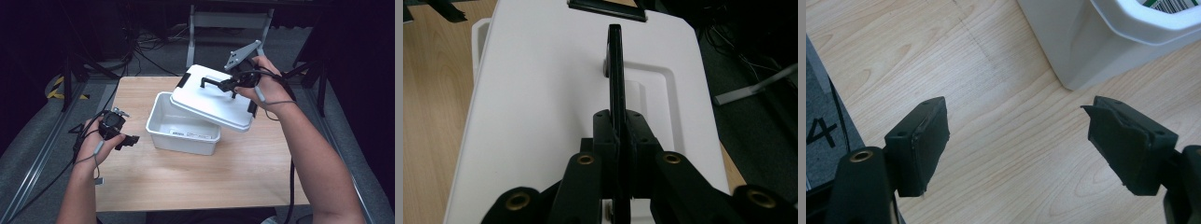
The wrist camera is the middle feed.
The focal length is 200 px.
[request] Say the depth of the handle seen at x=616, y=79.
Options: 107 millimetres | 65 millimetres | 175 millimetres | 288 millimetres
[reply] 107 millimetres
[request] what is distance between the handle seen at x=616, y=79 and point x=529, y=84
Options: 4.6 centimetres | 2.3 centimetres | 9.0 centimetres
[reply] 9.0 centimetres
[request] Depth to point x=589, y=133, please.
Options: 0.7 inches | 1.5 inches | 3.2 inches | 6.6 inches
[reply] 6.6 inches
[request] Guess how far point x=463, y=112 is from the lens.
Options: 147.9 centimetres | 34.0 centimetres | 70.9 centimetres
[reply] 34.0 centimetres
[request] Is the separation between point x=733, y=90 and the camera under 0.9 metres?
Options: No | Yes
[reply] No
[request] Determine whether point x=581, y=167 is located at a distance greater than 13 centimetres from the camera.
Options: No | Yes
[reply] No
